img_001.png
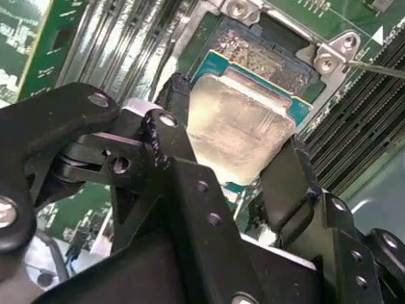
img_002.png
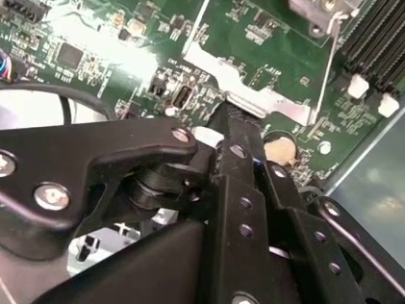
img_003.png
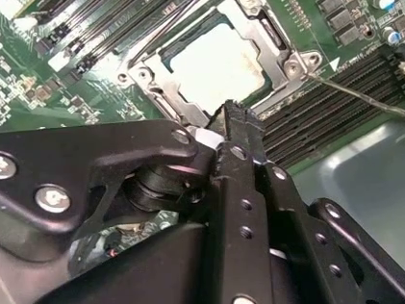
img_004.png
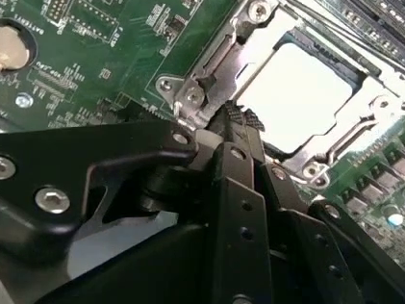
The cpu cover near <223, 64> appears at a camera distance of 15.9 cm.
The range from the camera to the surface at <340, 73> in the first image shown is 17.2 cm.
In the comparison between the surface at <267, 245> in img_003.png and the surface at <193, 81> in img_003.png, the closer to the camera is the surface at <267, 245> in img_003.png.
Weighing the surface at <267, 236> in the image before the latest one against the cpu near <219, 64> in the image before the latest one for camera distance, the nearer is the surface at <267, 236> in the image before the latest one.
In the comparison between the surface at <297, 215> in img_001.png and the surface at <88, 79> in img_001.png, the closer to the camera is the surface at <297, 215> in img_001.png.
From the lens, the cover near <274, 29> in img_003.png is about 20.2 cm away.
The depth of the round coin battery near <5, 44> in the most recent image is 16.1 cm.
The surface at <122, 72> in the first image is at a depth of 17.5 cm.
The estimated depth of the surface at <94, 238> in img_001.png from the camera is 24.0 cm.
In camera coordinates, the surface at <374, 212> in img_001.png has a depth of 20.0 cm.
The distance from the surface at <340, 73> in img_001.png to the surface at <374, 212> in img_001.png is 7.8 cm.
